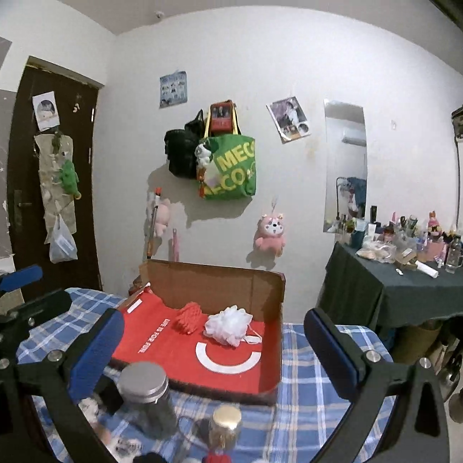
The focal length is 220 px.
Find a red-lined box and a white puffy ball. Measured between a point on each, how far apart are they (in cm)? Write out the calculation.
Red-lined box: at (198, 352), depth: about 41.0 cm
White puffy ball: at (229, 326), depth: about 42.5 cm
Gap across the image: about 8.3 cm
Depth gap = 42.5 - 41.0 = 1.5 cm
Total distance = sqrt(gap across the image^2 + depth gap^2) = sqrt(8.3^2 + 1.5^2) = 8.4 cm
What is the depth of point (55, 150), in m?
1.086
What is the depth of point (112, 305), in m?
0.573
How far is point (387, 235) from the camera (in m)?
0.935
